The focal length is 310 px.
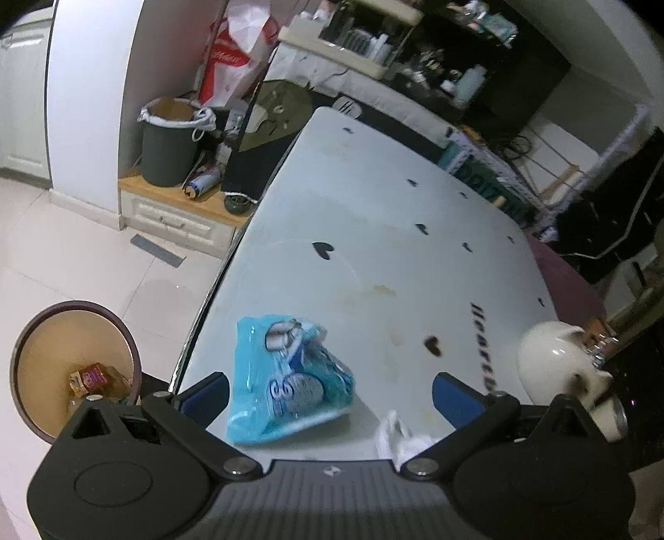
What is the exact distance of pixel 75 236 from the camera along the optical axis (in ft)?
3.03

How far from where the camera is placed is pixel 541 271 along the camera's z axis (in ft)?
2.56

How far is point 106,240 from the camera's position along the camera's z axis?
989mm

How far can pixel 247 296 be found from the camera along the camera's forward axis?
27.9 cm

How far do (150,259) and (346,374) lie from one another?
1114mm

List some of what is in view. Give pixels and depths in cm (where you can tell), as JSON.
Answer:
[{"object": "white wall", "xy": [87, 95]}, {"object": "dark bin", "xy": [165, 146], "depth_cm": 81.6}, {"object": "low wooden cabinet", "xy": [174, 207], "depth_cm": 97.9}]

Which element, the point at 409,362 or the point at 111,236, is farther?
the point at 111,236

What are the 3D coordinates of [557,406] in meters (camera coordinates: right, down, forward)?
(0.072, 0.032, 0.076)

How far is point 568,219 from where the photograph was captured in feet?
2.65

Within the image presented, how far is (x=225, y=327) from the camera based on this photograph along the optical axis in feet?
0.83

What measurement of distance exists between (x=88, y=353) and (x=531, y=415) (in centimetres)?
70.5

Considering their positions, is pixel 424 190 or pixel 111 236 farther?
pixel 111 236

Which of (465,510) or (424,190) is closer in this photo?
(465,510)

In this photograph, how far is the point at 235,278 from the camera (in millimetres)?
284

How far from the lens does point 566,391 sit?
0.34 m

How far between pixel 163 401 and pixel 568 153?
124.2 centimetres

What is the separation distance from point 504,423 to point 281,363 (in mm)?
156

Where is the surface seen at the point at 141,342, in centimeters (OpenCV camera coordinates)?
(-62.5, 12.6, 87.9)
